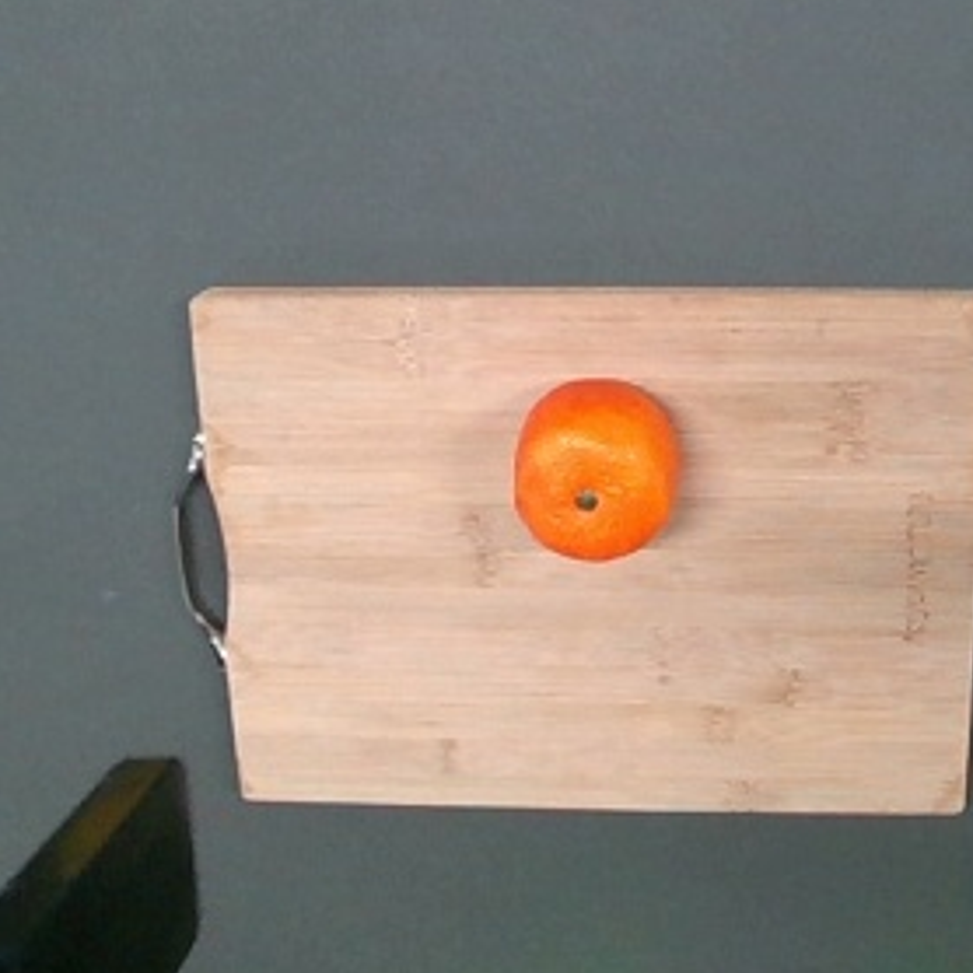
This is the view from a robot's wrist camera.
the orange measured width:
0.062 meters.
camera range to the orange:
0.516 meters.
